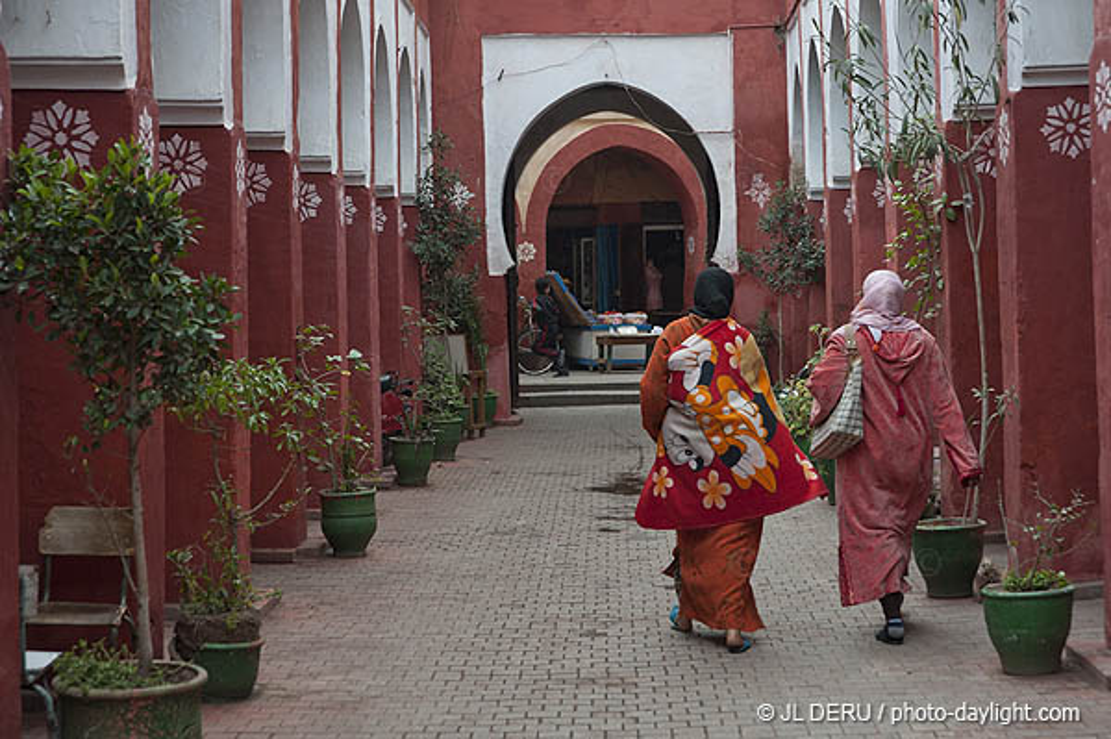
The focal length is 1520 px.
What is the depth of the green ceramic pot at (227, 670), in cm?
603.9
